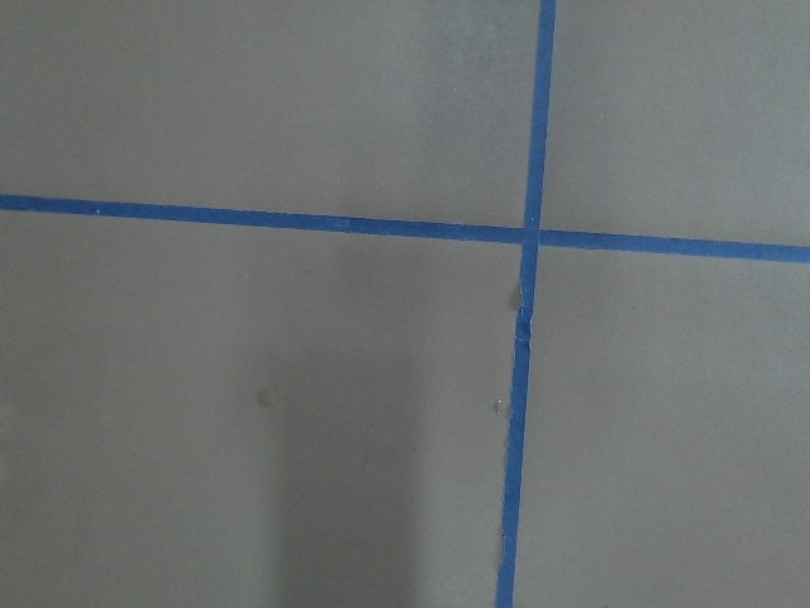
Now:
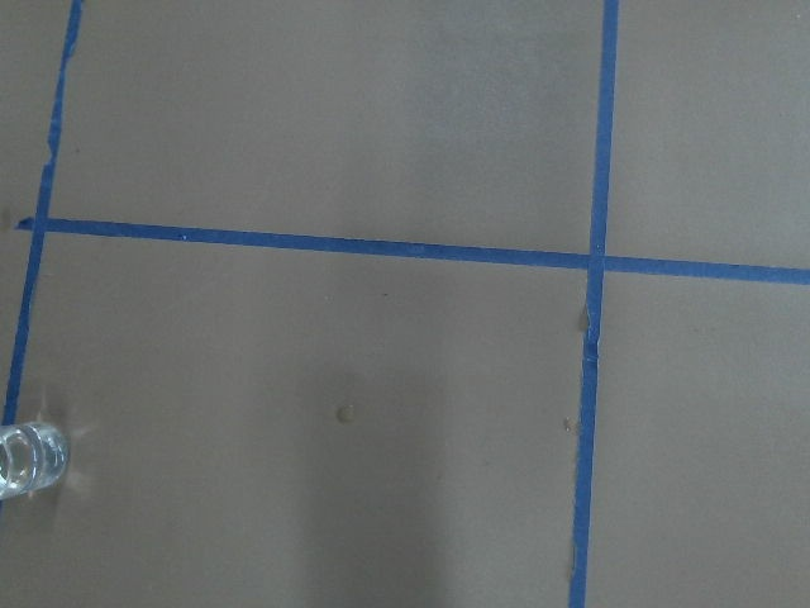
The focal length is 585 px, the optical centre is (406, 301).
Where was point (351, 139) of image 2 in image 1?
[273, 106]
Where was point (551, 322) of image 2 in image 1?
[482, 300]
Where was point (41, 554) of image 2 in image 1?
out of view
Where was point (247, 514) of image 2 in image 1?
[163, 503]
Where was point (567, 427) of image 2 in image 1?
[498, 410]
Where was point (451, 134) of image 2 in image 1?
[379, 100]
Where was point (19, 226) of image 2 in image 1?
out of view
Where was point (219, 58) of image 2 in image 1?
[135, 20]
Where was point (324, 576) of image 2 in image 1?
[244, 567]
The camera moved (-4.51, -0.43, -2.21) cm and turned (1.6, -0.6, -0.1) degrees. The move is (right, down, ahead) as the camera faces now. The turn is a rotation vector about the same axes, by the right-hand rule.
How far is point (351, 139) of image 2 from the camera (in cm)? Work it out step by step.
Same point in image 1: (273, 106)
Lens distortion: small
With the camera's turn undone = (273, 106) rotated by (-1.6, 0.6, 0.1) degrees = (281, 124)
Disparity in x = 281 - 351 = -70 px
Pixels from centre = 281 - 406 = -125 px
Depth = (focal length · move right - pixels from centre · move ahead) / disparity = (585 · (-4.51) - (-125) · (-2.21)) / (-70) = (-2638.35 - 276.25) / (-70) = -2914.6 / (-70) = 41.6 cm
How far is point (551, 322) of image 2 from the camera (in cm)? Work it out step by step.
Same point in image 1: (482, 300)
Lens distortion: small
With the camera's turn undone = (482, 300) rotated by (-1.6, 0.6, 0.1) degrees = (488, 316)
Disparity in x = 488 - 551 = -63 px
Pixels from centre = 488 - 406 = 82 px
Depth = (focal length · move right - pixels from centre · move ahead) / disparity = (585 · (-4.51) - 82 · (-2.21)) / (-63) = (-2638.35 - (-181.22)) / (-63) = -2457.13 / (-63) = 39.0 cm
